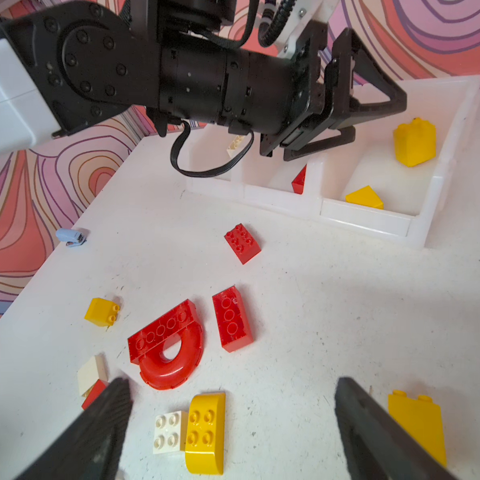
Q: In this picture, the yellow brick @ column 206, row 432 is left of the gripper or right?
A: Left.
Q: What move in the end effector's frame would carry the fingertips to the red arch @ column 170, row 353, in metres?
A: Left 0.081 m, then down 0.191 m, then forward 0.188 m.
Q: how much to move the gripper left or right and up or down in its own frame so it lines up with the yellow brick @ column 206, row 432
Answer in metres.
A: Left 0.025 m, then down 0.180 m.
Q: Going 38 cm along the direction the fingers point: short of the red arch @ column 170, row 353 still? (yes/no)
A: No.
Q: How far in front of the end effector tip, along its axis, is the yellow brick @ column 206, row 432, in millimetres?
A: 90 mm.
